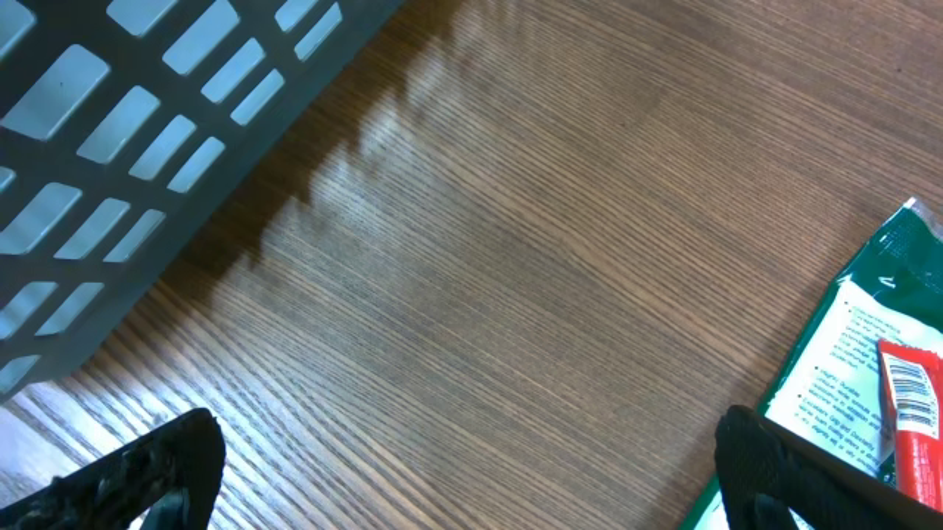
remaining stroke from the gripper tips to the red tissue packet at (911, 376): 0.086 meters
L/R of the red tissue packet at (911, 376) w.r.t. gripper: right
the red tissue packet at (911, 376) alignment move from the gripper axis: 0.182 meters right; 0.055 meters down
